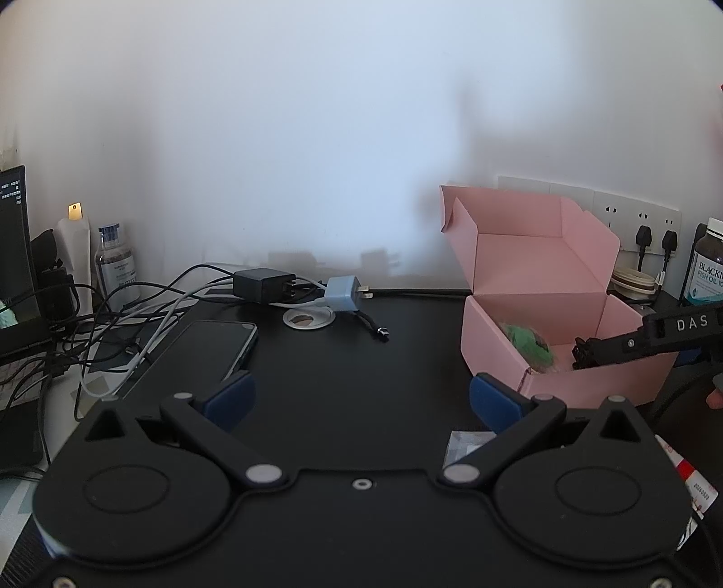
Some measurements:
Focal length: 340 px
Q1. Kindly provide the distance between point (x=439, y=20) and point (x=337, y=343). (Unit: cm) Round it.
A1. Close to 43 centimeters.

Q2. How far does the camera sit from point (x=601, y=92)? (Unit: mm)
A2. Somewhere near 351 millimeters.

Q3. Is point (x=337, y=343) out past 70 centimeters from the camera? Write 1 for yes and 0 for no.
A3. 0

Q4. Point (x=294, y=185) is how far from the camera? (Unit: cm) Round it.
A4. About 42 centimeters from the camera.

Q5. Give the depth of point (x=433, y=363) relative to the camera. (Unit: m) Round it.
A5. The depth is 0.29 meters.

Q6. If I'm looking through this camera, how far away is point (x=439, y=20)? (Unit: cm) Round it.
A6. 33 centimeters or so.

